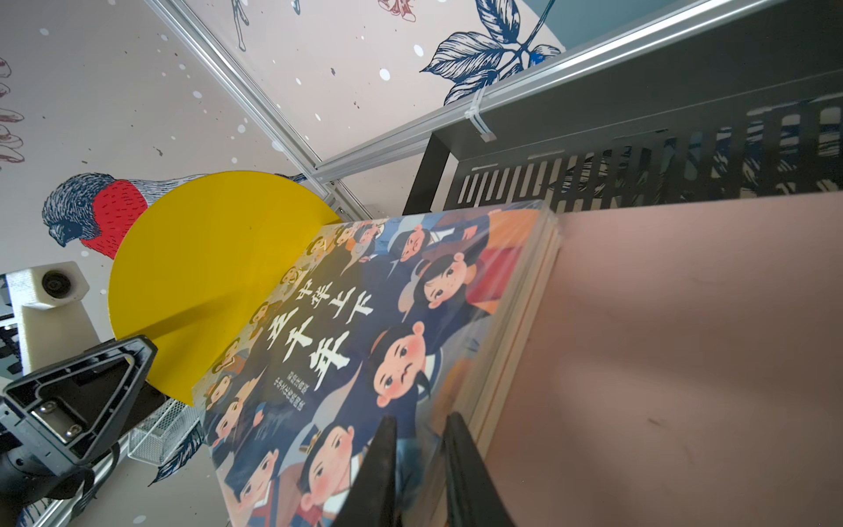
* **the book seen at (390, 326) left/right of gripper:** left
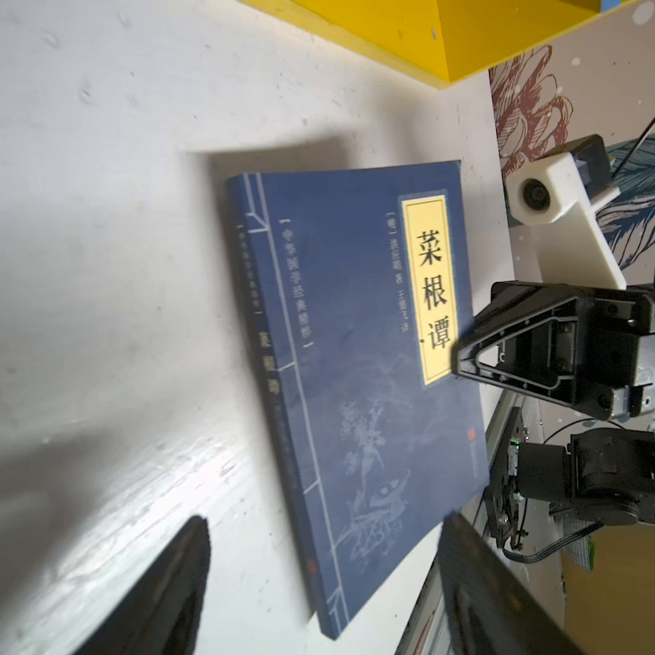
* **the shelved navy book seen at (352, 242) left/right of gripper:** right
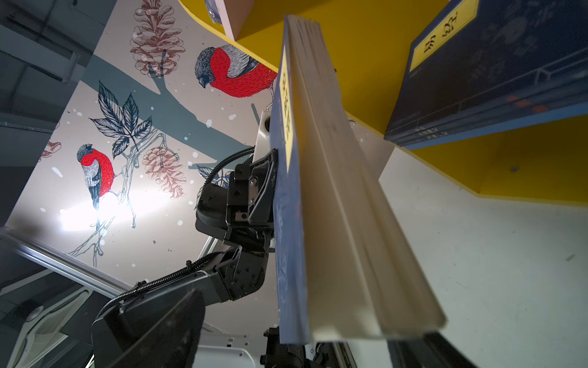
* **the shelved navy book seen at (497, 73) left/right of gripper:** right
